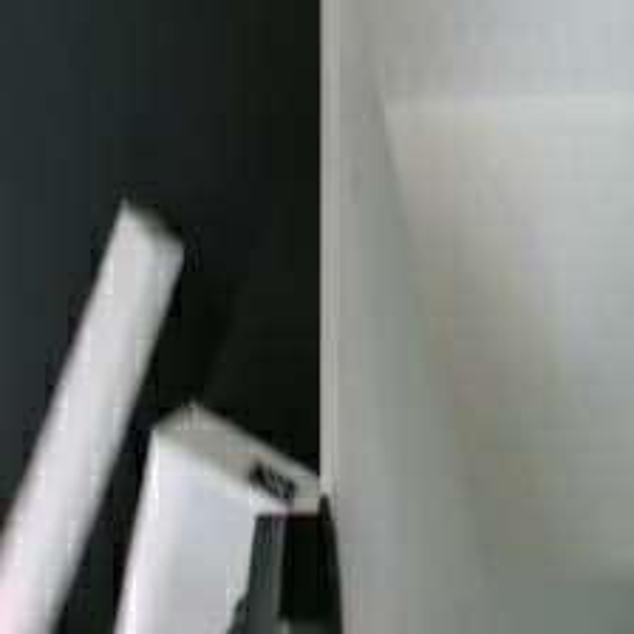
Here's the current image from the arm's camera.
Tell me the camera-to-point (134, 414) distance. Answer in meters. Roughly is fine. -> approximately 0.25 m
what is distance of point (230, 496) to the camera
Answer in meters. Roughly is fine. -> approximately 0.20 m
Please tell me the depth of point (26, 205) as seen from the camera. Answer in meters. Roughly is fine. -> approximately 0.26 m
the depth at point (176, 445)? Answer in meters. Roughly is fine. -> approximately 0.20 m
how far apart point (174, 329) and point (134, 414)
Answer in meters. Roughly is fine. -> approximately 0.04 m
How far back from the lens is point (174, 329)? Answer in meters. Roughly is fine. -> approximately 0.25 m
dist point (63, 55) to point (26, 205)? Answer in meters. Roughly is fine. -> approximately 0.05 m
